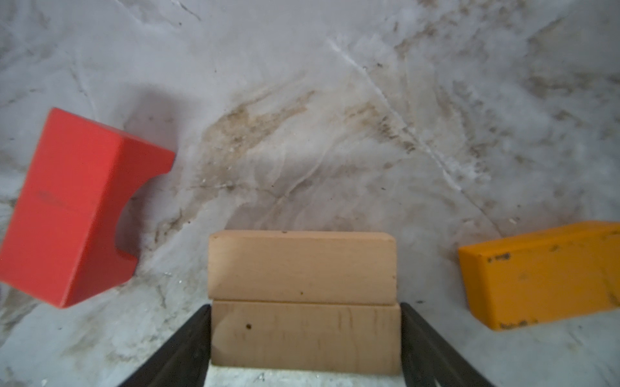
Q: In which direction and by how much should the end effector translate sideways to align with the red block near (x=63, y=262) in inches?
A: 3.2 inches left
Q: how far left or right do the fingers have to go to be in line with the yellow-orange block near (x=543, y=276)
(Unit: inches)
A: 3.6 inches right
Q: Report the red block near (x=63, y=262)'s offset above or below the gripper's aim line in the gripper's frame. (Unit: inches)
A: 1.3 inches up
Q: How far would my fingertips travel in a straight line to get to the plain tan block near (x=263, y=335) in inches?
A: 0.7 inches
